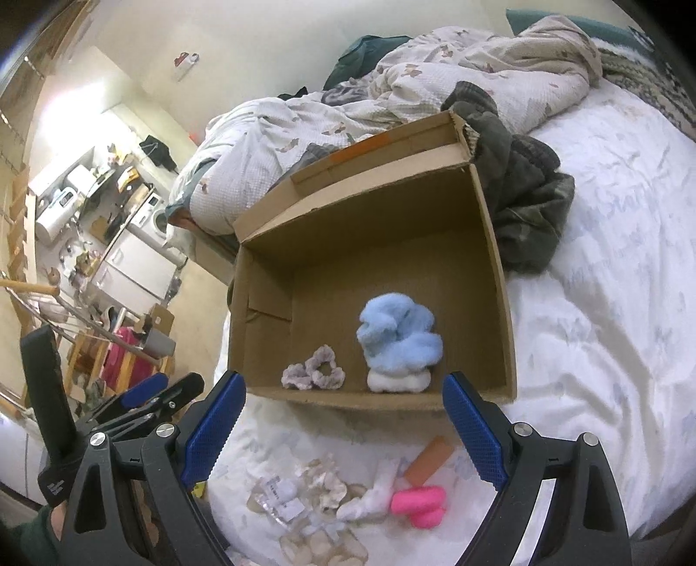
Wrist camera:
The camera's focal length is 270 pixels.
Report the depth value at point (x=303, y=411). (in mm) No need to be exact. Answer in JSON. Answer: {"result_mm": 311}
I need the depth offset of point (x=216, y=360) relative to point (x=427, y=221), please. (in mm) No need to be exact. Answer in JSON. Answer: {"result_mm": 1055}
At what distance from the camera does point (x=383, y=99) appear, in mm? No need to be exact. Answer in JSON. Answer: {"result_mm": 504}
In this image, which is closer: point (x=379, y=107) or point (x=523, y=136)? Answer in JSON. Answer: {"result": "point (x=523, y=136)"}
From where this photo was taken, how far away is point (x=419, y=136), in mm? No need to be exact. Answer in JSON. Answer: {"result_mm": 321}
